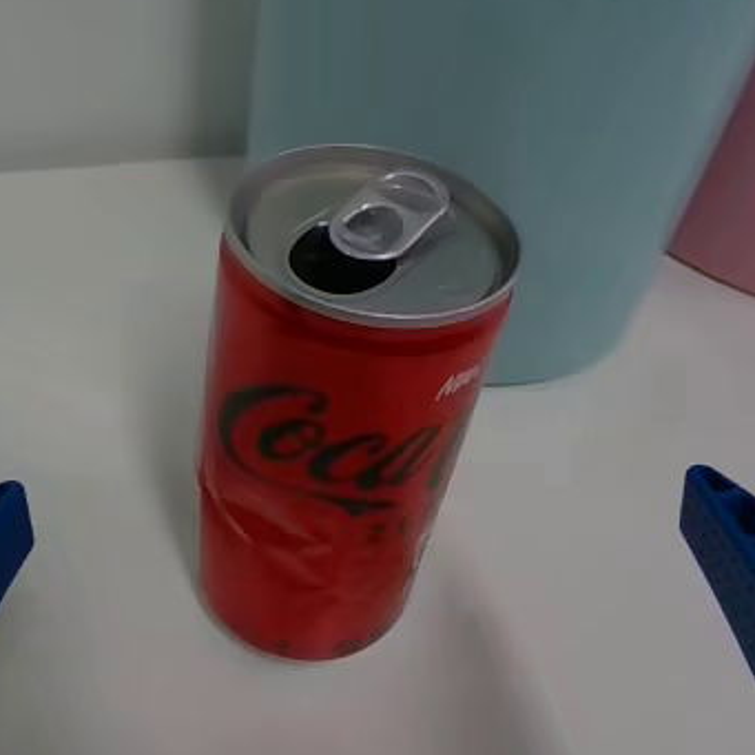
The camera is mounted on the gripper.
* **the red can width, estimated:** 4.8 cm
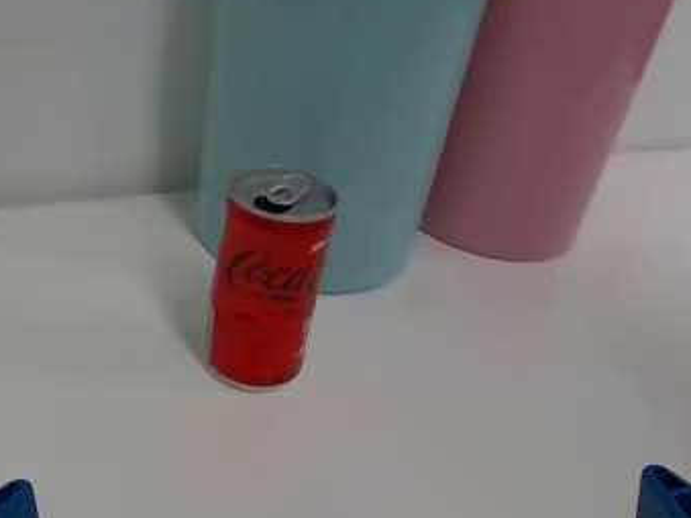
* **the small red aluminum can width, estimated:** 5.1 cm
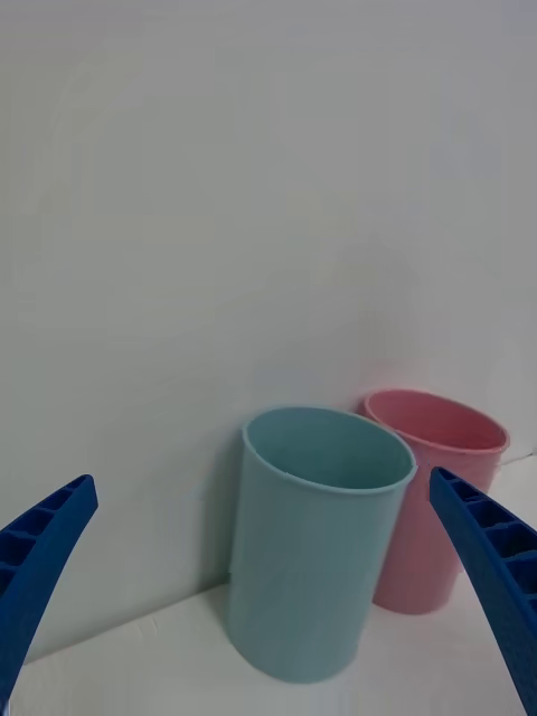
* **the light blue bin at (314,548) width, estimated:** 14.4 cm
